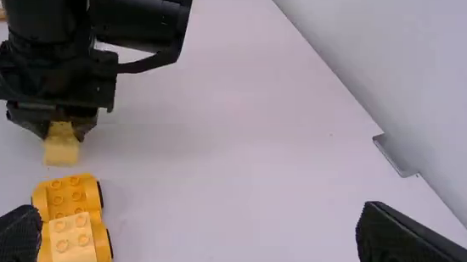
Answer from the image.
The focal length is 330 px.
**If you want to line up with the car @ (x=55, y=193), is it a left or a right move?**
left

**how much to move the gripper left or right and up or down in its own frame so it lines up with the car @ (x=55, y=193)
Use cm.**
13 cm left, 14 cm down

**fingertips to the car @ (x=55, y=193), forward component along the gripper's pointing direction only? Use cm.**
16 cm

